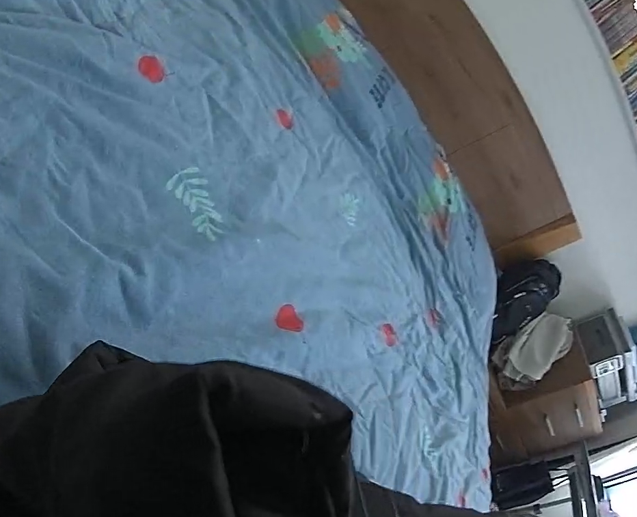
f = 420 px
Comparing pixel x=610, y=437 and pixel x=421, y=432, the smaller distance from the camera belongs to pixel x=421, y=432.
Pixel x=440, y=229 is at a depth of one hundred seventeen centimetres.
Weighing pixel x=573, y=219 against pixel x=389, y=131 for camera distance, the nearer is pixel x=389, y=131.
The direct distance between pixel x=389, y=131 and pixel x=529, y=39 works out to seventy-one centimetres.
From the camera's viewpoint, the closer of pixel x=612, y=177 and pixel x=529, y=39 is pixel x=529, y=39.
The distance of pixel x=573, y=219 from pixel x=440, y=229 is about seventy-six centimetres.
